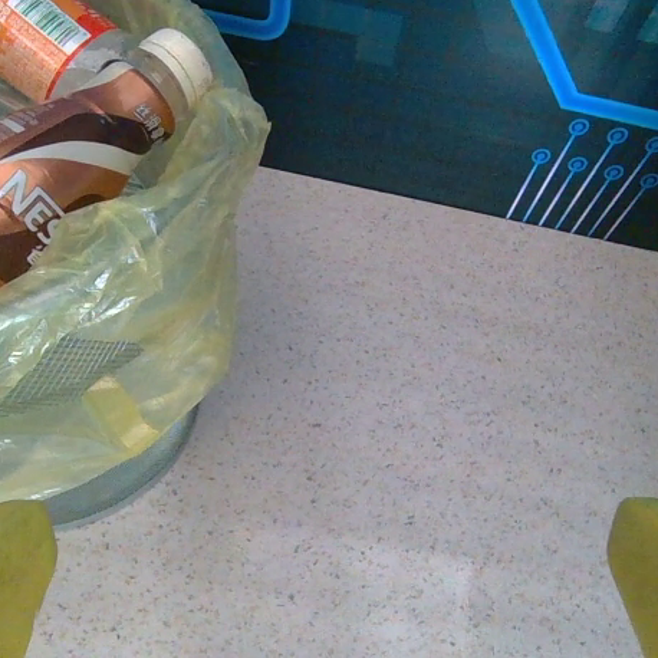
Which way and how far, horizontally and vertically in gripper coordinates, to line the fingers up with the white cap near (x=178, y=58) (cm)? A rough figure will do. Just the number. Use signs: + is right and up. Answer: -6, 7
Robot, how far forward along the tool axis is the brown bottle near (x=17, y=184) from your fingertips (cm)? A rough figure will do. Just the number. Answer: 12
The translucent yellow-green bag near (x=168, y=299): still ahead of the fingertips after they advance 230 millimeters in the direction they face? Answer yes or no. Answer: no
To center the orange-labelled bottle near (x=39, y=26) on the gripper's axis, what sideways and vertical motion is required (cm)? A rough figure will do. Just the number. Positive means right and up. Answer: -13, 8
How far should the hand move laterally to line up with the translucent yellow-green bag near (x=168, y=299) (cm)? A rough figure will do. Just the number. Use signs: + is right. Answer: -6
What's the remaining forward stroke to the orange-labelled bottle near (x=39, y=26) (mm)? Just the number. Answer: 219
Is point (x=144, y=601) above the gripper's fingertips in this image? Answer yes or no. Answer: no
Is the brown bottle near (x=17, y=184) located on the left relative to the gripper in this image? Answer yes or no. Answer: yes
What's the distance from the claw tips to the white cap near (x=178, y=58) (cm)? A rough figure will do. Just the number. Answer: 21
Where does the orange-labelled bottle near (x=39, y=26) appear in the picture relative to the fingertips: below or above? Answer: above
